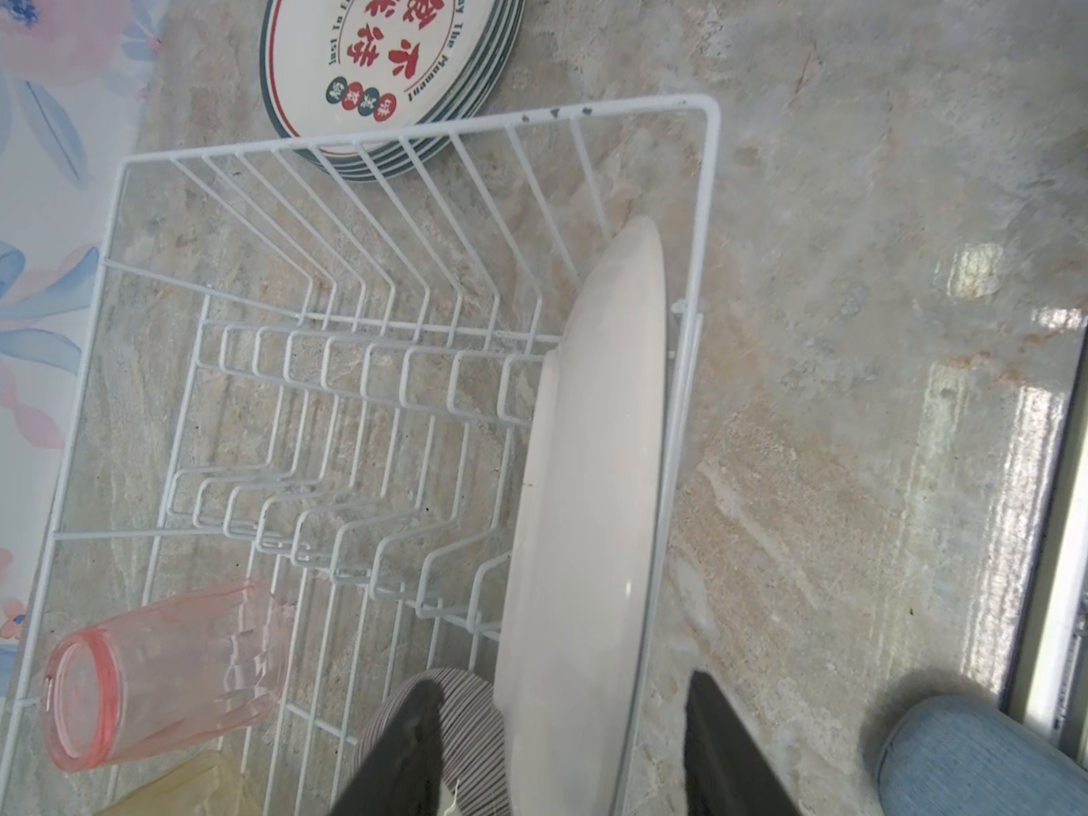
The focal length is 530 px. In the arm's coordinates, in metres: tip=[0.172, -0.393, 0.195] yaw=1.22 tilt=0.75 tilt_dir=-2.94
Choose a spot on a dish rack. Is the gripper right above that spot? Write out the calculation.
Dish rack: pixel (323, 324)
Going straight down, the gripper lands at: (710, 571)
Gap right in the picture: about -0.256 m
Gap up in the picture: about 0.145 m
Picture right, in the arm's axes = (cos(yaw), sin(yaw)) = (cos(1.22), sin(1.22)) = (0.344, 0.939)
Picture up, in the arm's axes = (-sin(yaw), cos(yaw)) = (-0.939, 0.344)
Move = gap right * picture right + gap up * picture up = -0.256 * (0.344, 0.939) + 0.145 * (-0.939, 0.344) = (-0.224, -0.191) m
Goal = tip + move = (0.172, -0.393) + (-0.224, -0.191) = (-0.052, -0.584) m
Length of the move = sqrt((-0.224)^2 + (-0.191)^2) = 0.294 m
Lined up (within 0.02 m)? 0.294 >= 0.02, so no
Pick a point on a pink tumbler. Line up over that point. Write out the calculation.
Pink tumbler: pixel (165, 676)
Going straight down, the gripper lands at: (710, 571)
Gap right in the picture: about -0.259 m
Gap up in the picture: about -0.051 m
Picture right, in the arm's axes = (cos(yaw), sin(yaw)) = (cos(1.22), sin(1.22)) = (0.344, 0.939)
Picture up, in the arm's axes = (-sin(yaw), cos(yaw)) = (-0.939, 0.344)
Move = gap right * picture right + gap up * picture up = -0.259 * (0.344, 0.939) + (-0.051) * (-0.939, 0.344) = (-0.041, -0.261) m
Goal = tip + move = (0.172, -0.393) + (-0.041, -0.261) = (0.131, -0.654) m
Length of the move = sqrt((-0.041)^2 + (-0.261)^2) = 0.264 m
Already lined up (within 0.02 m)? 0.264 >= 0.02, so no
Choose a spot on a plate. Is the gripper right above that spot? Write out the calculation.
Plate: pixel (382, 1)
Going straight down, the gripper lands at: (710, 571)
Gap right in the picture: about -0.192 m
Gap up in the picture: about 0.339 m
Picture right, in the arm's axes = (cos(yaw), sin(yaw)) = (cos(1.22), sin(1.22)) = (0.344, 0.939)
Picture up, in the arm's axes = (-sin(yaw), cos(yaw)) = (-0.939, 0.344)
Move = gap right * picture right + gap up * picture up = -0.192 * (0.344, 0.939) + 0.339 * (-0.939, 0.344) = (-0.384, -0.064) m
Goal = tip + move = (0.172, -0.393) + (-0.384, -0.064) = (-0.212, -0.457) m
Length of the move = sqrt((-0.384)^2 + (-0.064)^2) = 0.389 m
Lined up (within 0.02 m)? 0.389 >= 0.02, so no
